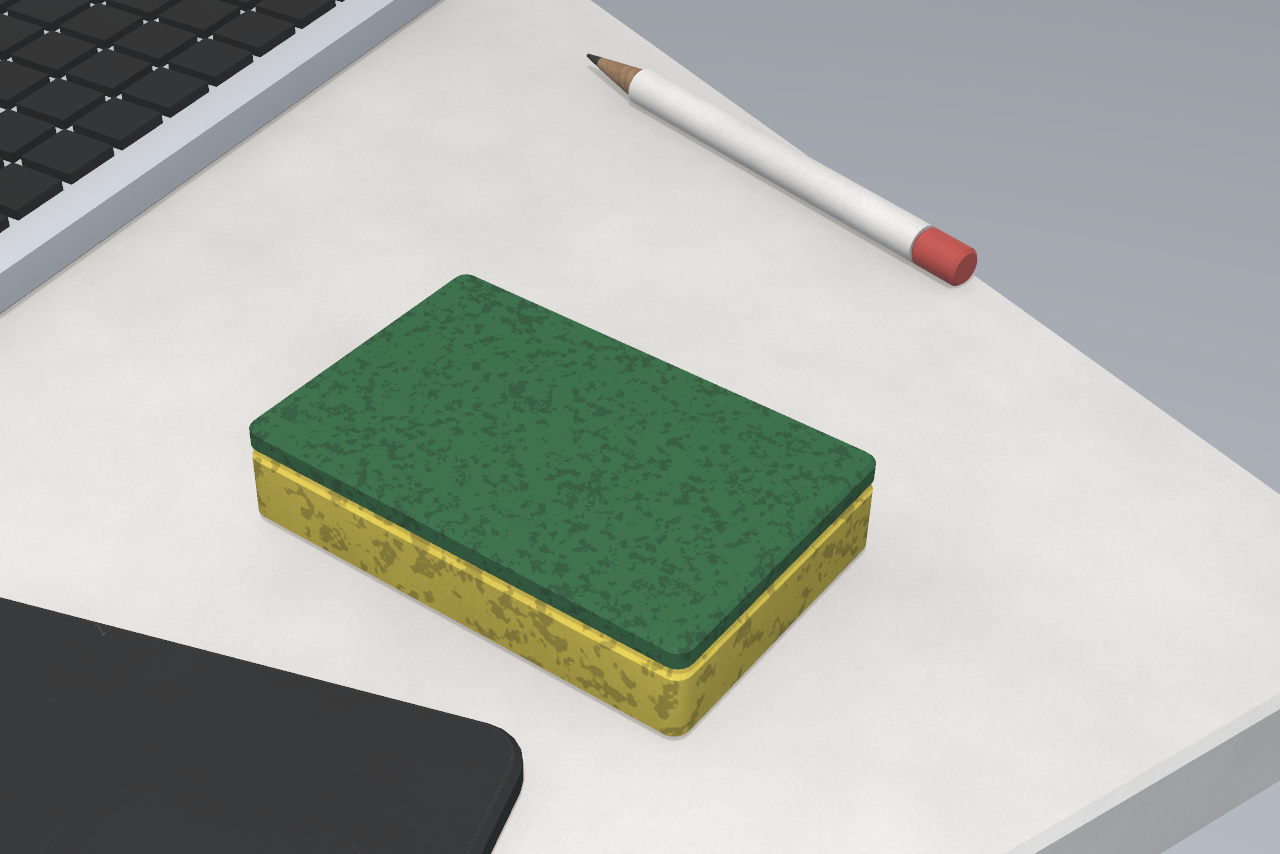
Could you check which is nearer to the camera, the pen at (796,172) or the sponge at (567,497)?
The sponge

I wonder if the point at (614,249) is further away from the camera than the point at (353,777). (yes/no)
Yes

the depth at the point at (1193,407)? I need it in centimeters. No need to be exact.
161 centimeters

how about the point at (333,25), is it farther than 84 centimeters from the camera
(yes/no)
No

